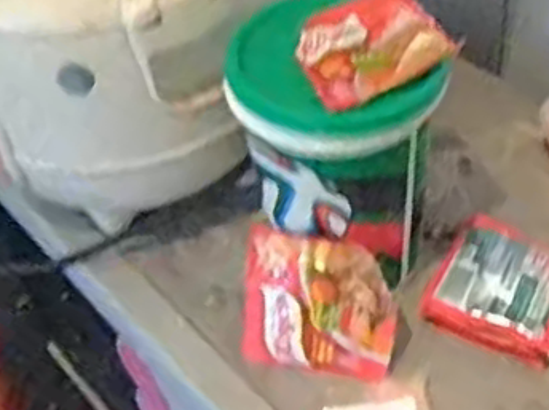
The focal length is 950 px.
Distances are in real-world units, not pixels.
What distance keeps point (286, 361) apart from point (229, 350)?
0.033 meters

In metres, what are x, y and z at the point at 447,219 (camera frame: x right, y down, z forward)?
(0.110, 0.009, 0.599)

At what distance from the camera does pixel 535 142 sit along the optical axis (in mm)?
643

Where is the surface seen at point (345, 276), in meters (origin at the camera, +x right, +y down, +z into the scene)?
(0.038, 0.038, 0.507)

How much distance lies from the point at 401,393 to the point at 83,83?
0.237 m

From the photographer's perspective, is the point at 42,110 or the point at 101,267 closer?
the point at 42,110

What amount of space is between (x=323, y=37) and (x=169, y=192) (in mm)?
155

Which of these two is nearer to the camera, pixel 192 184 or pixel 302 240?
pixel 302 240

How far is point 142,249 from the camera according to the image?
608 mm

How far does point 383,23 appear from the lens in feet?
1.635

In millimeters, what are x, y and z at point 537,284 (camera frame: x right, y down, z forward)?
(150, 46, 537)

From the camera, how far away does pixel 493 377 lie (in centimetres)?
51.4

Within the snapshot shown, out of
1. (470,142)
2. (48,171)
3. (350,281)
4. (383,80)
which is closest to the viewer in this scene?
(383,80)

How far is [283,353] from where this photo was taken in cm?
53.1

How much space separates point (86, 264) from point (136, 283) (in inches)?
1.33

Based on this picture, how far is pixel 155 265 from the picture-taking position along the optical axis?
606 millimetres

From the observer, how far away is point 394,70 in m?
0.462

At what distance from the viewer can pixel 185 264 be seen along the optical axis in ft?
1.948

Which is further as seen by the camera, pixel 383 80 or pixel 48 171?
pixel 48 171

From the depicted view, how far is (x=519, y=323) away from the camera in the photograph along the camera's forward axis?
0.521 metres

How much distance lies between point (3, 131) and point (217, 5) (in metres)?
0.145

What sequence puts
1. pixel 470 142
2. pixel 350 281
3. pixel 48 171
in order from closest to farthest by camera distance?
pixel 350 281 < pixel 48 171 < pixel 470 142

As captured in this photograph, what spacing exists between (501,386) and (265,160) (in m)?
0.177
